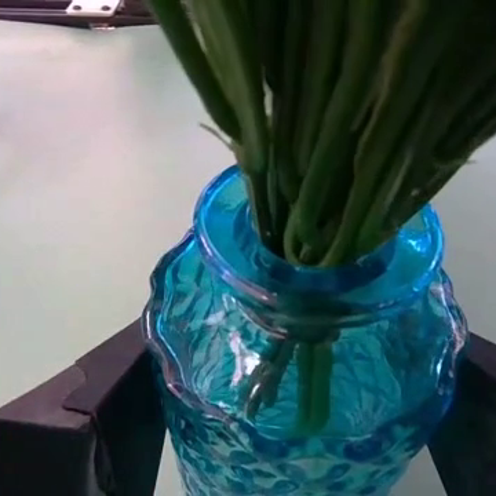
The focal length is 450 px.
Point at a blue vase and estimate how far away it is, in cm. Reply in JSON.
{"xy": [371, 310], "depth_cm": 6.5}
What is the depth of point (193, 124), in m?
0.342
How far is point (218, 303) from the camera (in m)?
0.075
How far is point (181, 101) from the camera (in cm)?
36.7
